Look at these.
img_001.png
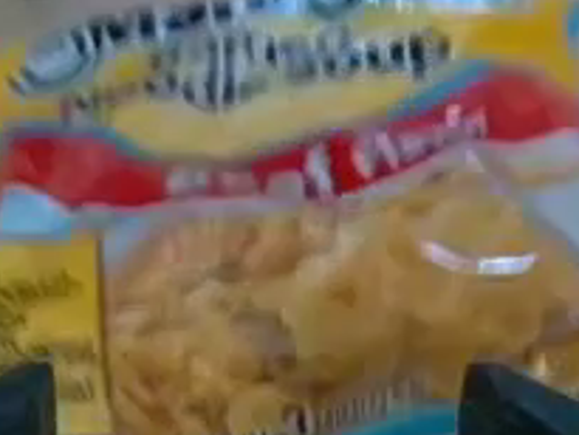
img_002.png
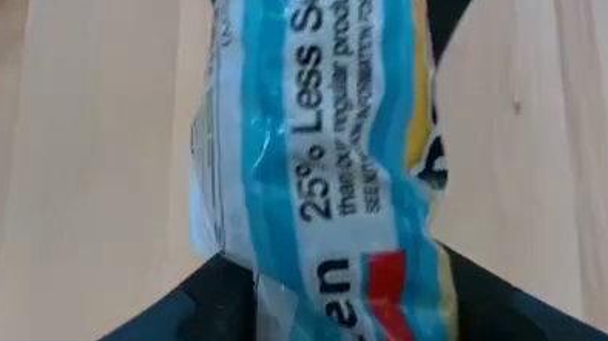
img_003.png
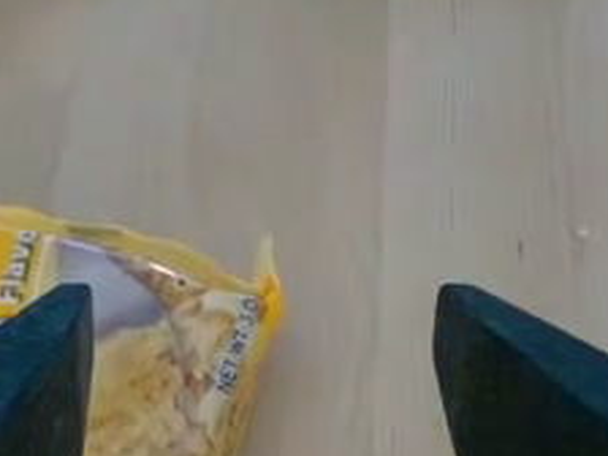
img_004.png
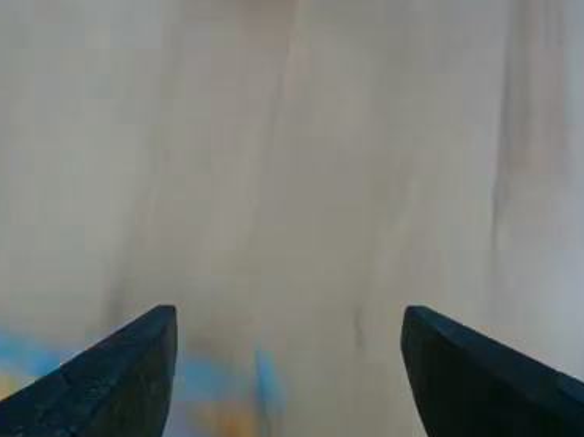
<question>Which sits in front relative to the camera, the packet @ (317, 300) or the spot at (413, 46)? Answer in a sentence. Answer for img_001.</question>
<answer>It looks like the packet @ (317, 300) is nearer.</answer>
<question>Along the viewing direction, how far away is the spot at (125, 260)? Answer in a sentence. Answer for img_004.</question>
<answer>It's 18.2 cm away.</answer>
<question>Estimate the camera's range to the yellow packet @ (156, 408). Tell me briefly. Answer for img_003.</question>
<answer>19.0 cm from the camera.</answer>
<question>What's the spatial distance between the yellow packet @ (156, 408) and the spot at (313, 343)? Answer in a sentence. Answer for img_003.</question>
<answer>It comes to 5.3 cm.</answer>
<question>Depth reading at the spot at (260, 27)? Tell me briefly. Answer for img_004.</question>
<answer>Estimated at 21.5 cm.</answer>
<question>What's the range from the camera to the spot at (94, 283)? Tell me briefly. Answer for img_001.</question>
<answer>Somewhere near 14.2 cm.</answer>
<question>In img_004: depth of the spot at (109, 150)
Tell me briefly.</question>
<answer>About 18.8 cm from the camera.</answer>
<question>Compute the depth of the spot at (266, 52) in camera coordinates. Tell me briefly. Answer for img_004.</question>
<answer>Estimated at 21.3 cm.</answer>
